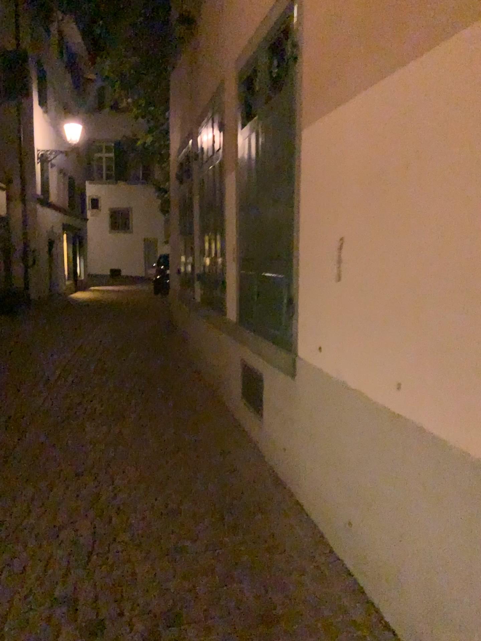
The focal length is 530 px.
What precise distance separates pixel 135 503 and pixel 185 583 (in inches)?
32.5

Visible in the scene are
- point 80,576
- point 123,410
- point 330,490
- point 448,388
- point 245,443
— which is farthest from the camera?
point 123,410

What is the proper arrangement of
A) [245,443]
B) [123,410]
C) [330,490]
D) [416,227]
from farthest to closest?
1. [123,410]
2. [245,443]
3. [330,490]
4. [416,227]

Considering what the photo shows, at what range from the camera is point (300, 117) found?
121 inches

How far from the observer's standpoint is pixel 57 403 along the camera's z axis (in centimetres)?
486

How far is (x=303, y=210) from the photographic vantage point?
122 inches

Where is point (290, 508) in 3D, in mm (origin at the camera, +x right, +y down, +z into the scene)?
(296, 1128, 3086)

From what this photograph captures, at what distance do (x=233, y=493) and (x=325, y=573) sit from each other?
3.01 feet

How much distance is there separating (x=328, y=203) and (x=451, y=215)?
1.04 m

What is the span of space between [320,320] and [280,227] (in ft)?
3.00

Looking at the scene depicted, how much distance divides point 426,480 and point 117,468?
237 centimetres

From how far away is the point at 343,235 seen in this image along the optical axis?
99.5 inches

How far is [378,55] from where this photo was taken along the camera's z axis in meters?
2.17

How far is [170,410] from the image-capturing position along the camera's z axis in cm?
468

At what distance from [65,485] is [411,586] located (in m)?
2.25

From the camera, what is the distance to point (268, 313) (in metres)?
3.89

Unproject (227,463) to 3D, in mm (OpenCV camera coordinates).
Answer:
(-80, 1041, 3703)

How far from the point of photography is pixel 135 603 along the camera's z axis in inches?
91.8

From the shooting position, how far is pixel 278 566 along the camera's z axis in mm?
2537

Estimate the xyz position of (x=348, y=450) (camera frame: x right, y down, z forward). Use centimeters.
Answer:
(52, 65, 254)

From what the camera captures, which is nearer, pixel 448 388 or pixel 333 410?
pixel 448 388

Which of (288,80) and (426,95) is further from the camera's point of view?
(288,80)

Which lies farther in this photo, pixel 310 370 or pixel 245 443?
pixel 245 443
